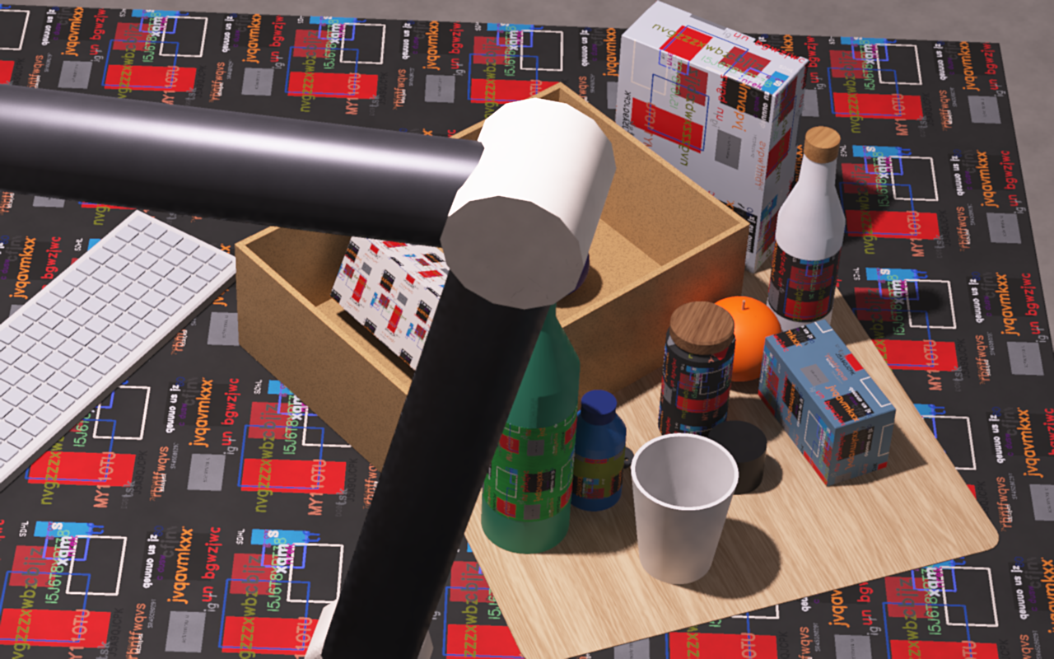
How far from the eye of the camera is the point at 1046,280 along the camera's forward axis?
410.8cm

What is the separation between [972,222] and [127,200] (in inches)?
45.35

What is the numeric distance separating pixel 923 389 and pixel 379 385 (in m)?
0.515

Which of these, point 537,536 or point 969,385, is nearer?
point 537,536

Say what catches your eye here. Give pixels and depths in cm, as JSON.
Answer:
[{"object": "bottle", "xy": [809, 238], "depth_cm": 257.1}, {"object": "cylinder", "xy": [743, 451], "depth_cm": 251.2}]

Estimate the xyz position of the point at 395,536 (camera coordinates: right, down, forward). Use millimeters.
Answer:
(-92, 145, 2040)

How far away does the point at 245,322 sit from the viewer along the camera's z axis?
2616 mm

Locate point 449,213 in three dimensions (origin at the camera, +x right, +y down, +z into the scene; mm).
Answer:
(-49, -73, 1831)

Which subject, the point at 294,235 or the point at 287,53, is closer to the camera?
the point at 294,235

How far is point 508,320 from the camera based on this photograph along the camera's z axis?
188.0cm

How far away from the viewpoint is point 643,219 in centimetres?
273.2

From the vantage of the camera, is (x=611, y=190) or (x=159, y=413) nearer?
(x=159, y=413)

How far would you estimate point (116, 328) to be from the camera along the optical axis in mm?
2632

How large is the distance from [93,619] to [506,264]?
0.726m

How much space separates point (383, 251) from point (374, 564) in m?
0.582

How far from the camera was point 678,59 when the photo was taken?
2.637 meters

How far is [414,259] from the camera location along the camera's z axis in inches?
102.77

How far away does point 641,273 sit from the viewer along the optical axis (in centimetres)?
273.4
